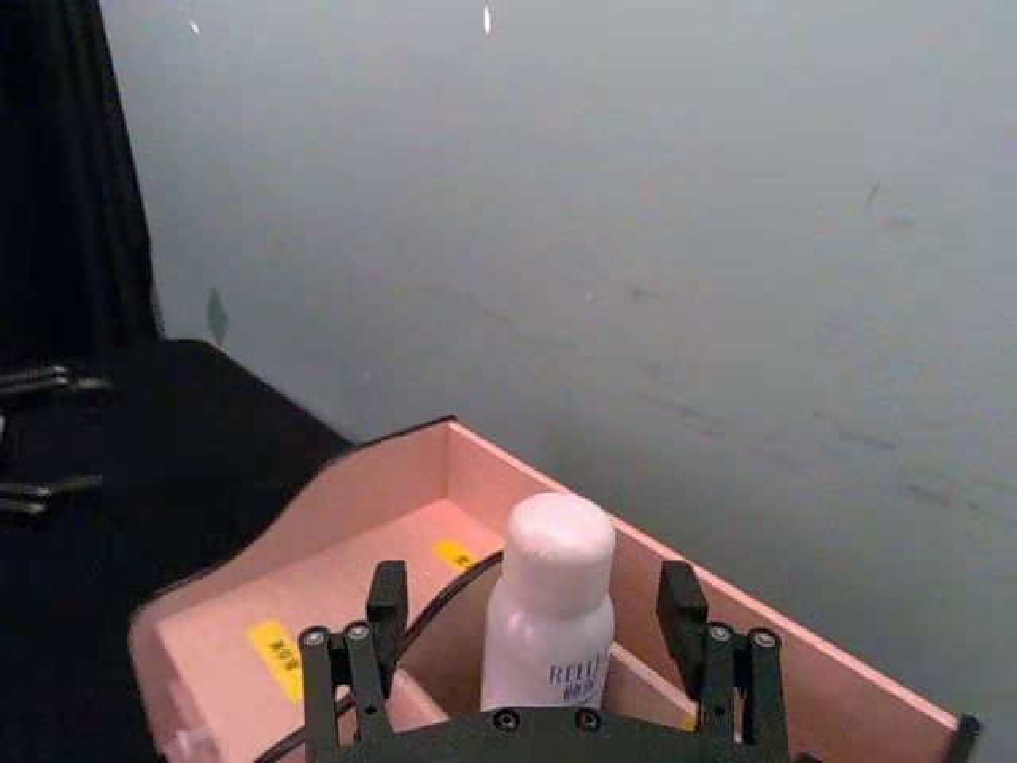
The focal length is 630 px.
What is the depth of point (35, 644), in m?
0.373
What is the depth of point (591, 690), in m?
0.210
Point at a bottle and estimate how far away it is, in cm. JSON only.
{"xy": [549, 636], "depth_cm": 19.8}
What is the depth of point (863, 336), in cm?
27.8
